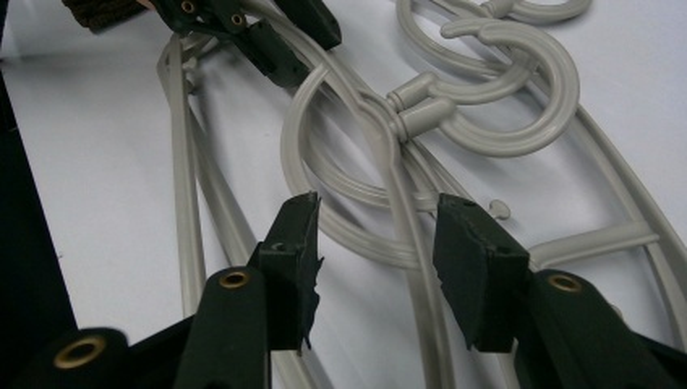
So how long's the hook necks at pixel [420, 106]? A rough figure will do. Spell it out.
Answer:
Three centimetres.
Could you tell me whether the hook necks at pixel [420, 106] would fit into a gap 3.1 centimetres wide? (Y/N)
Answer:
Y.
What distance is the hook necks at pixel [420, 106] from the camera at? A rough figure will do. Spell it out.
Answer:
Seventeen centimetres.
